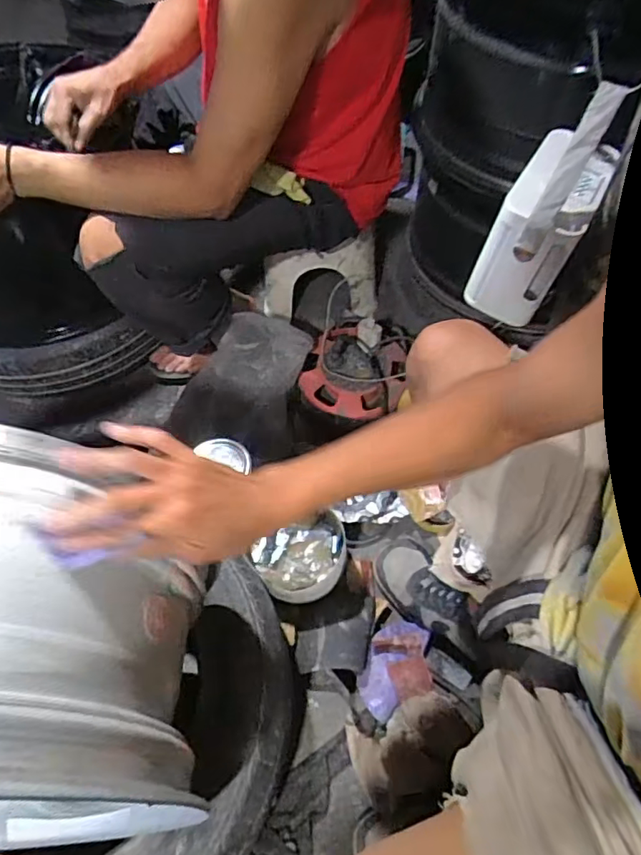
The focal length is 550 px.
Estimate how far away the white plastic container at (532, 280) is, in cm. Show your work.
Opposite edges: (605, 144), (508, 326)
Actual span ~ 26.6 cm
Apparent span = sqrt((605 - 508)**2 + (326 - 144)**2) = 206 px
Distance from the camera = focal length * actual span / apparent span = 550 * 26.6 / 206 = 71.0 cm
